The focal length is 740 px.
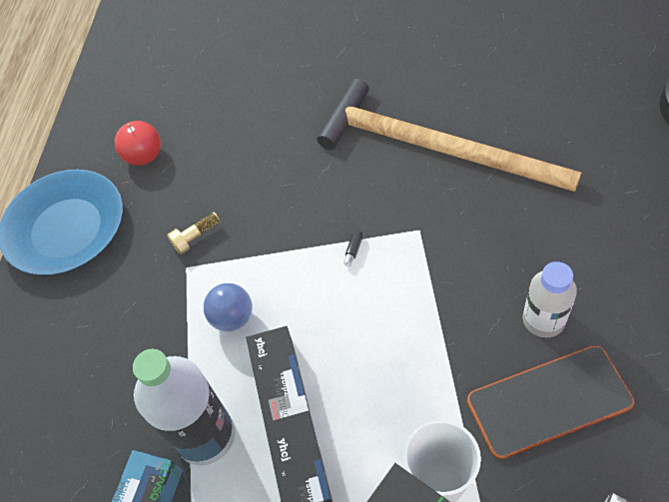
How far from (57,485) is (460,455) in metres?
0.430

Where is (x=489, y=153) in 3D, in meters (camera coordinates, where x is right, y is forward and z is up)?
(0.196, 0.939, 0.123)

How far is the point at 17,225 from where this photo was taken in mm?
971

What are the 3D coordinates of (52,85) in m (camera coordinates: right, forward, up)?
(-0.888, 2.339, 0.521)

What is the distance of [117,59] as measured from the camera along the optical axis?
114.0cm

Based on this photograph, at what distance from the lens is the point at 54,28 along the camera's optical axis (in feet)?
8.150

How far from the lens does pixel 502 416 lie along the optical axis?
774 mm

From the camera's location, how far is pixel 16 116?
2.282 meters

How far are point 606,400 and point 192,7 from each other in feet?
2.798

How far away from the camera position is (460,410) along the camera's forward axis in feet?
2.594

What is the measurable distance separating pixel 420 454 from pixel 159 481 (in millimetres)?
264

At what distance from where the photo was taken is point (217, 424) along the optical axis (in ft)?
2.422

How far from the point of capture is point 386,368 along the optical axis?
823 millimetres

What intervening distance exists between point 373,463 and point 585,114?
543 millimetres

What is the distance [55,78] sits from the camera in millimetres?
2354

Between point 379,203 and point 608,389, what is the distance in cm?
35.2

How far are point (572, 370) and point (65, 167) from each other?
71.7 cm

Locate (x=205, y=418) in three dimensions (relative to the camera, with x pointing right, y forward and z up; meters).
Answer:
(-0.124, 0.707, -0.161)
